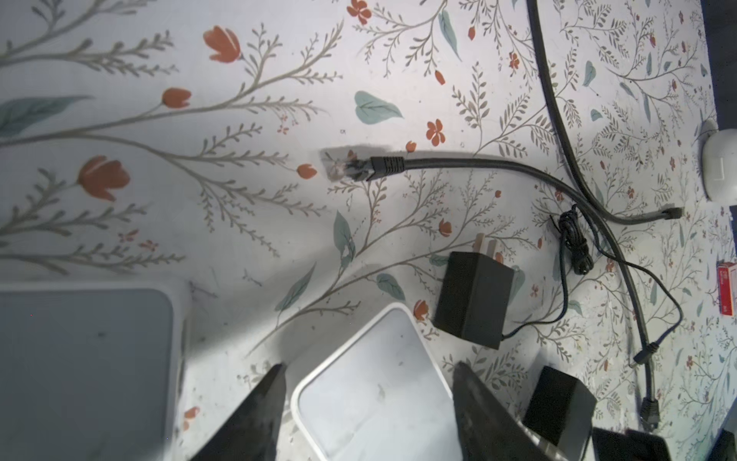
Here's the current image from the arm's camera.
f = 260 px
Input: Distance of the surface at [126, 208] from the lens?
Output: Close to 105 millimetres.
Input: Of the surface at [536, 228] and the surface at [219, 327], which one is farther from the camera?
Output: The surface at [536, 228].
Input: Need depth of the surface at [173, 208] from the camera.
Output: Somewhere near 111 millimetres.
